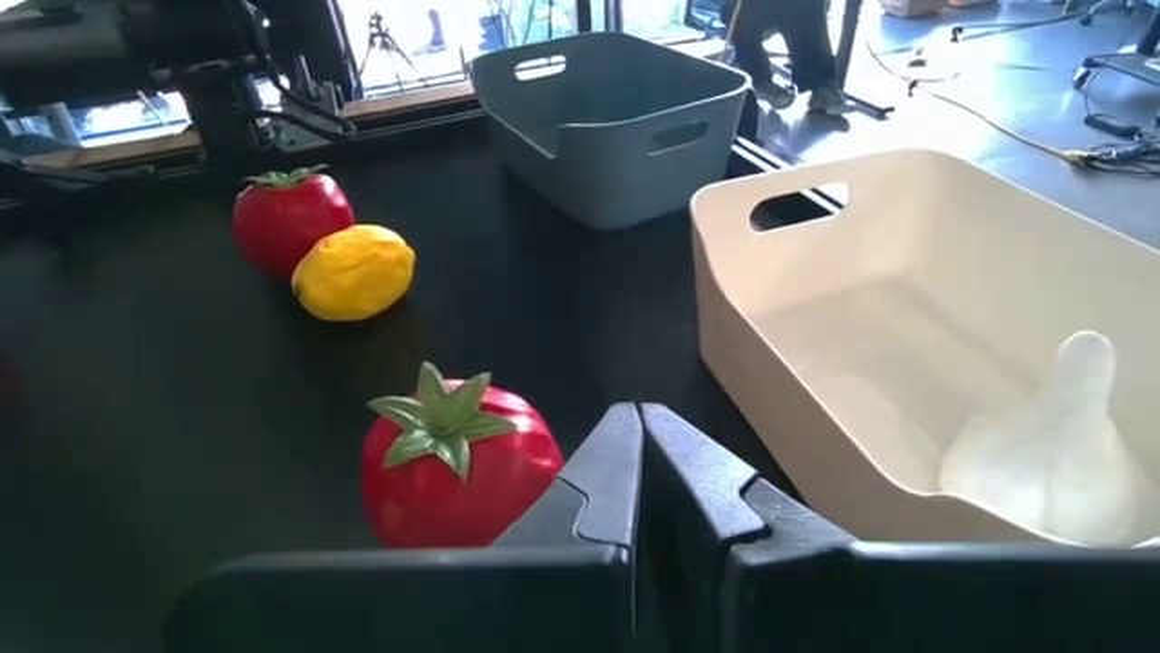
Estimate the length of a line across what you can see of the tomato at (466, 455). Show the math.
Actual size ≈ 6.5 cm
Edge pixels: (363, 455), (560, 455)
Size in the image = 560 - 363 = 197 px
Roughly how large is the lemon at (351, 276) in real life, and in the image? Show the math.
Actual size ≈ 6.4 cm
Edge pixels: (313, 315), (396, 232)
Size in the image = √((396 - 313)² + (315 - 232)²) = 117 px
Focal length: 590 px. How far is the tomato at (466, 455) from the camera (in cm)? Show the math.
Distance from the camera = focal length × actual size / size in the image = 590 × 6.5 / 197 = 19.5 cm
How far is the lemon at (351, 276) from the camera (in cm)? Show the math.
Distance from the camera = focal length × actual size / size in the image = 590 × 6.4 / 117 = 32.3 cm
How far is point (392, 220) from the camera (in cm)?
42.9
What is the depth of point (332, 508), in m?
0.243
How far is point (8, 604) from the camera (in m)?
0.218
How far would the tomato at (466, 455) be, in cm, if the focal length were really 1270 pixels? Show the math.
Distance from the camera = focal length × actual size / size in the image = 1270 × 6.5 / 197 = 41.9 cm
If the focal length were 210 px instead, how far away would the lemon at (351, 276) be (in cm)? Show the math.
Distance from the camera = focal length × actual size / size in the image = 210 × 6.4 / 117 = 11.5 cm
